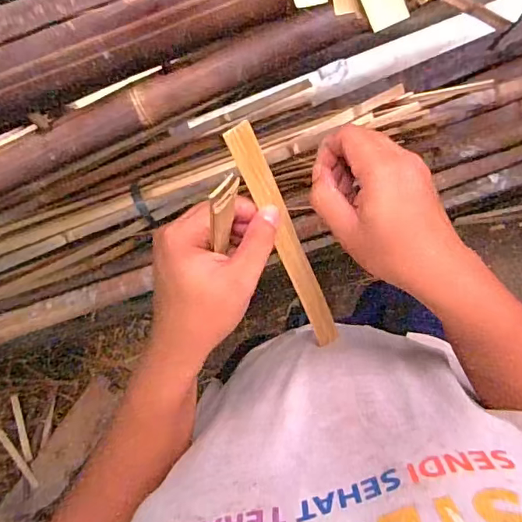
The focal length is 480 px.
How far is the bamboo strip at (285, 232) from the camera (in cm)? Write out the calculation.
Edge pixels: (234, 126), (334, 340)
True size ~ 19.1 cm
Size in pixels = sqrt((334 - 234)**2 + (340 - 126)**2) = 236 px
Distance from the camera = focal length * true size / size in pixels = 480 * 19.1 / 236 = 38.8 cm
